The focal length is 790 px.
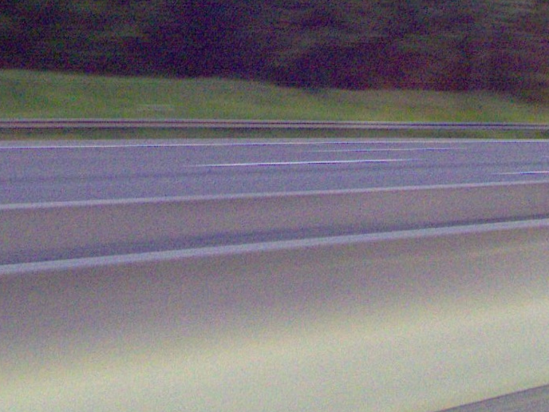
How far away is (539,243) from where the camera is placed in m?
4.66

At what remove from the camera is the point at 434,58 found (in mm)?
46721

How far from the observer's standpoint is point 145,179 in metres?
14.9

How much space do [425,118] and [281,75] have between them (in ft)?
36.5

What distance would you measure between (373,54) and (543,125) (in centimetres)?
1188

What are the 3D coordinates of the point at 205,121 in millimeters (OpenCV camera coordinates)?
(-2729, -3200, 30914)

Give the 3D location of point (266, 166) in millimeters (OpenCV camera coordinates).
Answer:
(-180, -907, 18419)

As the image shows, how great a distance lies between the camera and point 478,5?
45765 millimetres

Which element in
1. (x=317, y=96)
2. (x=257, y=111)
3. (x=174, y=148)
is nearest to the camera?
(x=174, y=148)

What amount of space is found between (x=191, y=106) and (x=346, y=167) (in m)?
17.1

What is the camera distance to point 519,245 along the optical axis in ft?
15.1

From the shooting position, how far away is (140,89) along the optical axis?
35.1 m

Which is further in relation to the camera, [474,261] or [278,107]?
[278,107]

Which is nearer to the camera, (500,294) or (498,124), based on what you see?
(500,294)

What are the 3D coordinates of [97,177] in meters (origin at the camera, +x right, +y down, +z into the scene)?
(-3.36, -0.52, 14.92)

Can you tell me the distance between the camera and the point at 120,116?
103 ft

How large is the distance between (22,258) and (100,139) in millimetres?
24764

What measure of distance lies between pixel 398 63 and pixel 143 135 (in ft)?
76.6

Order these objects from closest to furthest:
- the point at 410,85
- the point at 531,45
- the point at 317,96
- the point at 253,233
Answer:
the point at 253,233, the point at 317,96, the point at 410,85, the point at 531,45

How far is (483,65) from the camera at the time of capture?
4648 cm

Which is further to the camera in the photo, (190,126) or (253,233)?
(190,126)

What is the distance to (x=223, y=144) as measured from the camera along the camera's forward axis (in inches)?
1033

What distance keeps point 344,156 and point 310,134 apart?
12.0m
